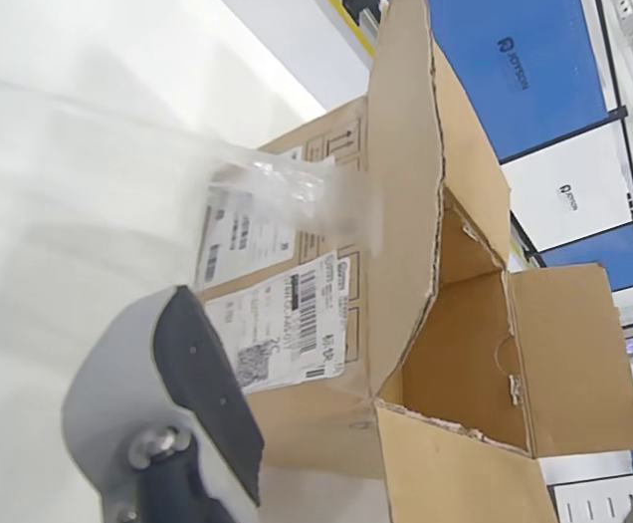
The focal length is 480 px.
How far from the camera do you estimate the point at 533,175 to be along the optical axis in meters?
3.203

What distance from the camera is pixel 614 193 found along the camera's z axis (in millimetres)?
3192

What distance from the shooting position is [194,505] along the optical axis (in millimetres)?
79

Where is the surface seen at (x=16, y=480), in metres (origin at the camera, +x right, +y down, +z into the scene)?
(-0.146, 0.108, 0.260)

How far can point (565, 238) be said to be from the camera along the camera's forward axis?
370.5cm

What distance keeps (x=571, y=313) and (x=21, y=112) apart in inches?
20.10

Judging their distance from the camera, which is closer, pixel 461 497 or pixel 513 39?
pixel 461 497

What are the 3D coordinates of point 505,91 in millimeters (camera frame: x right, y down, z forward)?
(1087, -1010, 2685)

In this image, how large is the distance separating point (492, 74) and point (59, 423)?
9.251ft

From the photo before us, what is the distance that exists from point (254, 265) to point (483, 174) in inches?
11.57

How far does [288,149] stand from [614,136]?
3157mm

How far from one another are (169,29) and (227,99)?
0.228ft

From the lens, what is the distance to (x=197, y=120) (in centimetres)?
44.8

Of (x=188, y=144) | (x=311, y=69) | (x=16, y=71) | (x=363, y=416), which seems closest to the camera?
(x=363, y=416)

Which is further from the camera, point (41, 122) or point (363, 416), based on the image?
point (41, 122)

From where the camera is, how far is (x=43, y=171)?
1.081ft

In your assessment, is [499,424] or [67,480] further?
[499,424]

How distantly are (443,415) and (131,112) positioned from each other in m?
0.411

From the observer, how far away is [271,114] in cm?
53.8

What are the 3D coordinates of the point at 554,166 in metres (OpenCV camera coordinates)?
(1.635, -0.678, 3.092)

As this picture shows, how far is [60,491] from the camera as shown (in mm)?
271

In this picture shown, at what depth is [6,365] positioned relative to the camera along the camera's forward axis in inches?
10.90

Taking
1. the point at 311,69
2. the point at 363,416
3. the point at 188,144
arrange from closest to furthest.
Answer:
the point at 363,416 → the point at 188,144 → the point at 311,69
